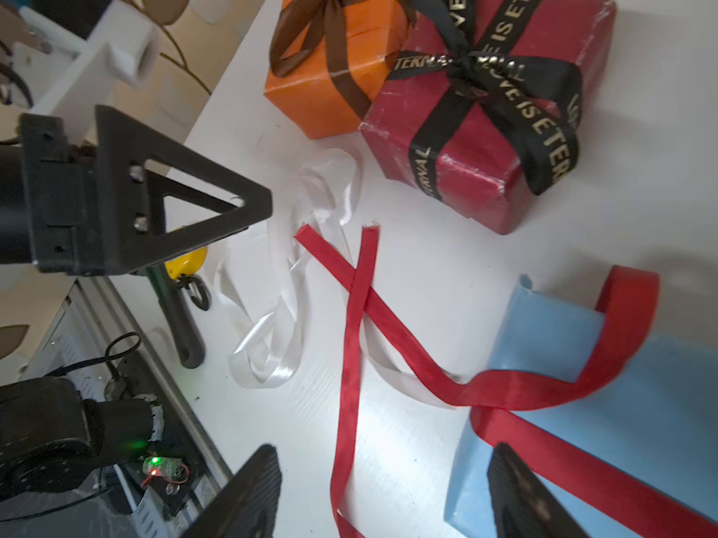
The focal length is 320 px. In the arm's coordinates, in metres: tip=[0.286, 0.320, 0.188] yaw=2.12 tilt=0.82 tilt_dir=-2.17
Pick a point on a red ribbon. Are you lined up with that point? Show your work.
Red ribbon: at (669, 523)
Spot straight below the gripper: (471, 408)
Error right in the image ≈ 0.094 m
Error up in the image ≈ -0.035 m
Image right, in the arm's axes = (cos(yaw), sin(yaw)) = (cos(2.12), sin(2.12)) = (-0.522, 0.853)
Image up, in the arm's axes = (-sin(yaw), cos(yaw)) = (-0.853, -0.522)
Move = error right × image right + error up × image up = 0.094 × (-0.522, 0.853) + (-0.035) × (-0.853, -0.522) = (-0.019, 0.098) m
Goal = tip + move = (0.286, 0.320) + (-0.019, 0.098) = (0.267, 0.418) m
Distance to move = √((-0.019)² + 0.098²) = 0.100 m
Lined up (within 0.02 m)? 0.100 ≥ 0.02, so no
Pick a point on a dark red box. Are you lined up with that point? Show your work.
Dark red box: at (484, 189)
Spot straight below the gripper: (471, 408)
Error right in the image ≈ 0.027 m
Error up in the image ≈ 0.138 m
Image right, in the arm's axes = (cos(yaw), sin(yaw)) = (cos(2.12), sin(2.12)) = (-0.522, 0.853)
Image up, in the arm's axes = (-sin(yaw), cos(yaw)) = (-0.853, -0.522)
Move = error right × image right + error up × image up = 0.027 × (-0.522, 0.853) + 0.138 × (-0.853, -0.522) = (-0.132, -0.049) m
Goal = tip + move = (0.286, 0.320) + (-0.132, -0.049) = (0.154, 0.271) m
Distance to move = √((-0.132)² + (-0.049)²) = 0.141 m
Lined up (within 0.02 m)? 0.141 ≥ 0.02, so no
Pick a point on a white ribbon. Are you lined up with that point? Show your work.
White ribbon: at (318, 199)
Spot straight below the gripper: (471, 408)
Error right in the image ≈ -0.151 m
Error up in the image ≈ 0.198 m
Image right, in the arm's axes = (cos(yaw), sin(yaw)) = (cos(2.12), sin(2.12)) = (-0.522, 0.853)
Image up, in the arm's axes = (-sin(yaw), cos(yaw)) = (-0.853, -0.522)
Move = error right × image right + error up × image up = -0.151 × (-0.522, 0.853) + 0.198 × (-0.853, -0.522) = (-0.090, -0.232) m
Goal = tip + move = (0.286, 0.320) + (-0.090, -0.232) = (0.196, 0.088) m
Distance to move = √((-0.090)² + (-0.232)²) = 0.249 m
Lined up (within 0.02 m)? 0.249 ≥ 0.02, so no
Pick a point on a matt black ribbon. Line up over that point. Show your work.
Matt black ribbon: at (497, 80)
Spot straight below the gripper: (471, 408)
Error right in the image ≈ 0.042 m
Error up in the image ≈ 0.195 m
Image right, in the arm's axes = (cos(yaw), sin(yaw)) = (cos(2.12), sin(2.12)) = (-0.522, 0.853)
Image up, in the arm's axes = (-sin(yaw), cos(yaw)) = (-0.853, -0.522)
Move = error right × image right + error up × image up = 0.042 × (-0.522, 0.853) + 0.195 × (-0.853, -0.522) = (-0.188, -0.066) m
Goal = tip + move = (0.286, 0.320) + (-0.188, -0.066) = (0.098, 0.254) m
Distance to move = √((-0.188)² + (-0.066)²) = 0.199 m
Lined up to begin with (within 0.02 m)? 0.199 ≥ 0.02, so no
